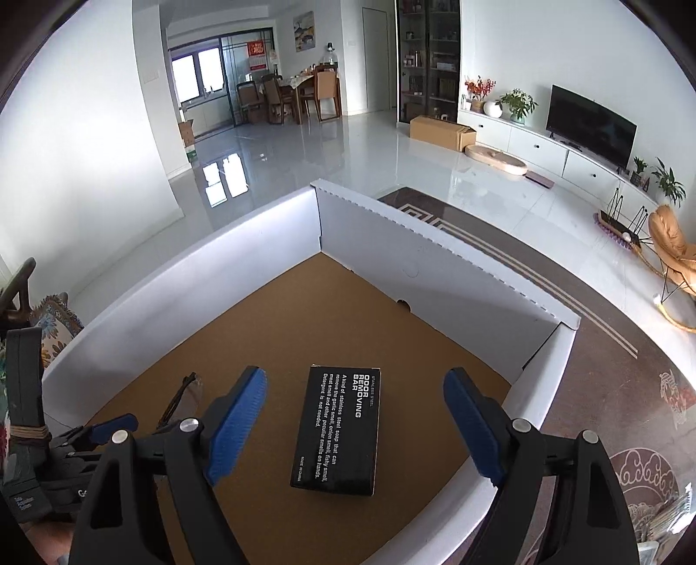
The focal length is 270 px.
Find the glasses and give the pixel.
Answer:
(183, 393)

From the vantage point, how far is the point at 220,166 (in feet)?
7.68

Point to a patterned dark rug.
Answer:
(609, 348)

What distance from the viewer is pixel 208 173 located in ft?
7.42

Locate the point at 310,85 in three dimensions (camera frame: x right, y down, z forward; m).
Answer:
(-0.605, -3.061, 2.903)

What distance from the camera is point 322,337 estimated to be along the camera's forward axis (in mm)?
257

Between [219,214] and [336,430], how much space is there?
5.963 feet

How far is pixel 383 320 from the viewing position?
0.869 ft

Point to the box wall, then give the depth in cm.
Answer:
(435, 261), 21.0 cm

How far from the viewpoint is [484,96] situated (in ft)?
6.13

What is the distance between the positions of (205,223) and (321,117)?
9.573ft

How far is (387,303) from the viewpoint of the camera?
27.9 cm

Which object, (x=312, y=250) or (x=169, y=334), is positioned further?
(x=312, y=250)

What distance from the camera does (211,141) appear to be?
10.958ft

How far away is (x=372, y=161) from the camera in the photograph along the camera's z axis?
2.04 meters

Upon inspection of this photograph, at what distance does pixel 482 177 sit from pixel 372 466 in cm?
218.5

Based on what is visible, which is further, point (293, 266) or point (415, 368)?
point (293, 266)

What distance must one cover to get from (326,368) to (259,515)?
0.14 metres

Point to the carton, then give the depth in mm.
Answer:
[337,430], 164 mm

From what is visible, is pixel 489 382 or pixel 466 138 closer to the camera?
pixel 489 382

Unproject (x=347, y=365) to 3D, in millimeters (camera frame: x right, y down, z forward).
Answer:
(-4, 60, 234)
